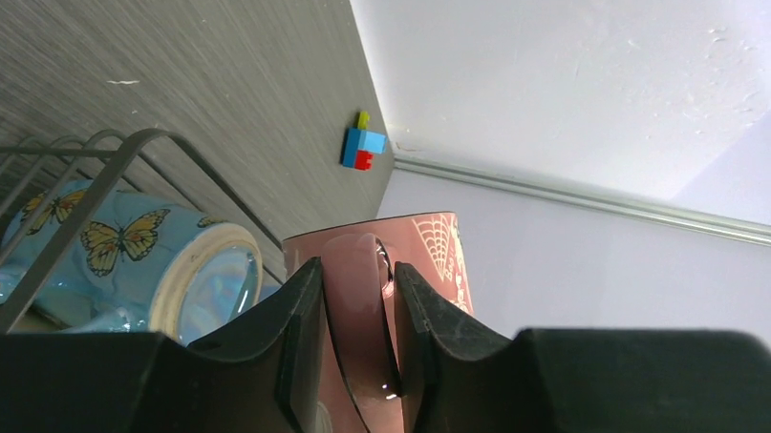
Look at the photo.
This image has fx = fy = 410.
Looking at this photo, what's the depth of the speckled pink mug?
Along the camera's viewing axis, the speckled pink mug is 131 millimetres out.
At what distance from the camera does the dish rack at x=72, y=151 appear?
From the viewpoint of this photo, the dish rack is 202 millimetres away.
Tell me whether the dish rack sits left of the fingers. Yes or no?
Yes
